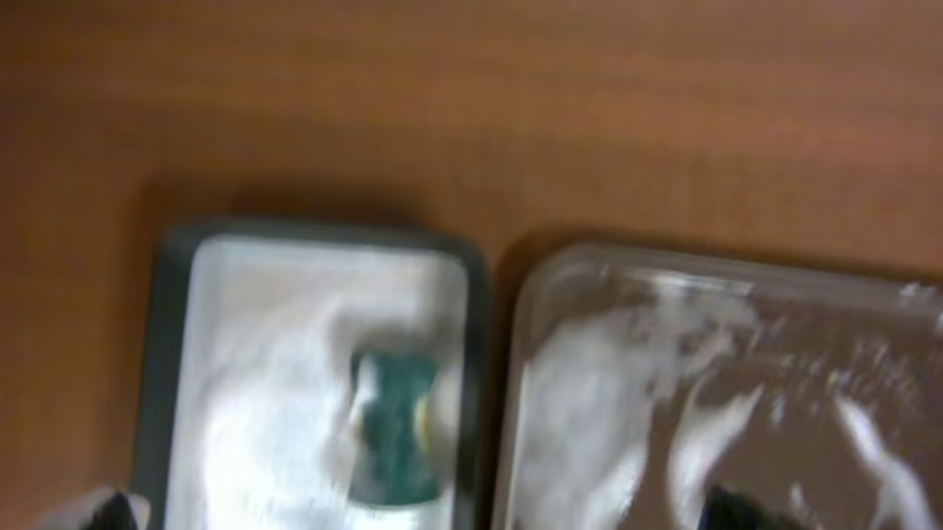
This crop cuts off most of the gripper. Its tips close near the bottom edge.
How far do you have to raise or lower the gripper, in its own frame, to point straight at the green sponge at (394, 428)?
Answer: Down by 12 cm
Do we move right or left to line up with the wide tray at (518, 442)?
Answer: Right
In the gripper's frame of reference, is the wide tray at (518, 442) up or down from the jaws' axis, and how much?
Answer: Down by 15 cm
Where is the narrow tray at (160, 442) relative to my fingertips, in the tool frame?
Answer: Left by 15 cm, then down by 14 cm, then forward by 20 cm
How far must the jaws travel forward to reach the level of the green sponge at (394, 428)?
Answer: About 19 cm
